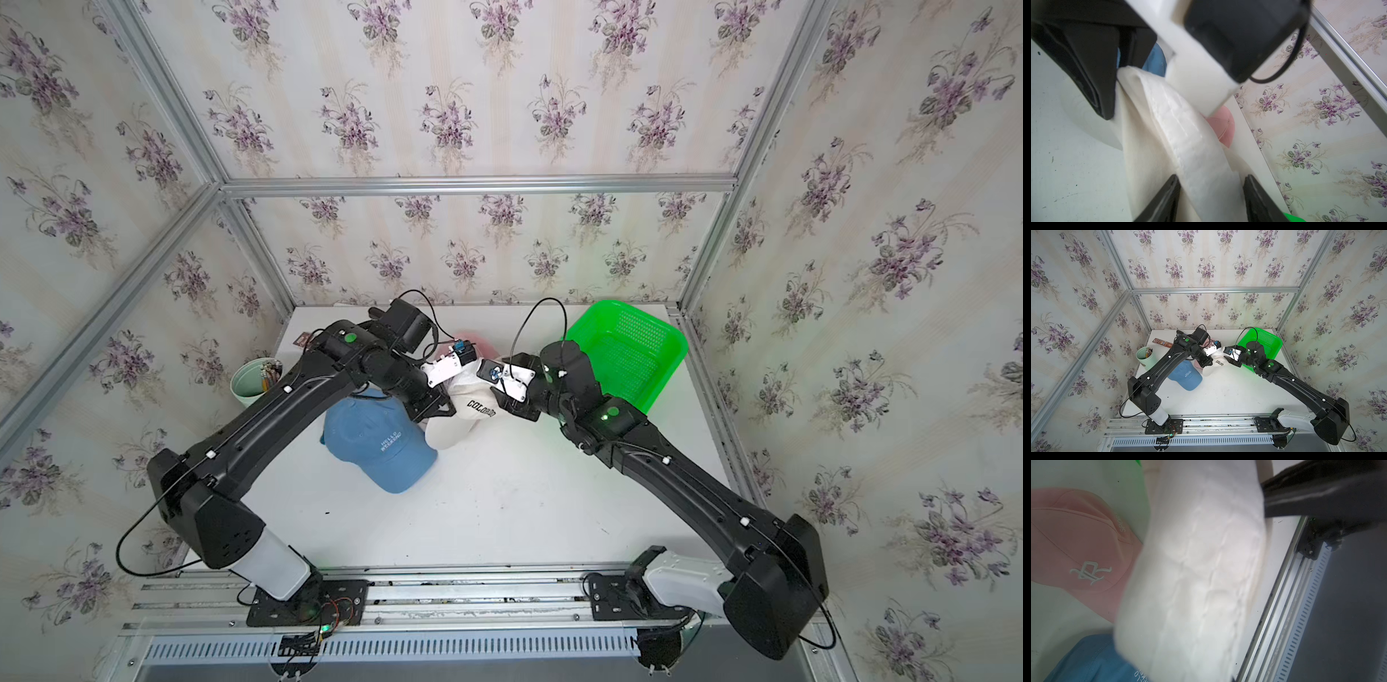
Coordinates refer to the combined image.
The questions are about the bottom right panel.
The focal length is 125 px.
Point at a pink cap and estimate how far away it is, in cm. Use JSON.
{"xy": [1079, 546], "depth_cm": 18.8}
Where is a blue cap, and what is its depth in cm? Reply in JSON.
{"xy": [1088, 661], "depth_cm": 19.7}
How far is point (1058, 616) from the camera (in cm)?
26.0
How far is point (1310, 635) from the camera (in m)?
0.376
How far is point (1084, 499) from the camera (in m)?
0.217
